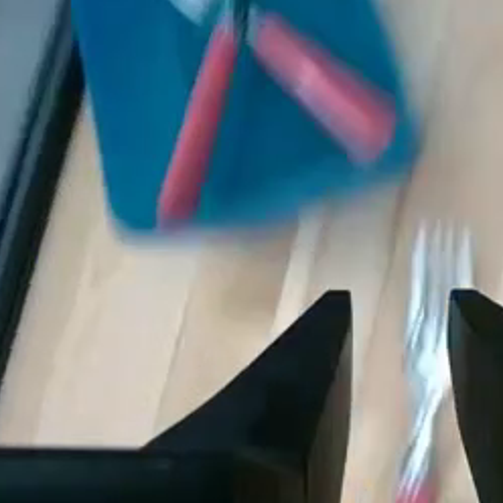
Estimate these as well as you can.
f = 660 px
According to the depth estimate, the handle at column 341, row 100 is two hundred sixty-five millimetres from the camera.
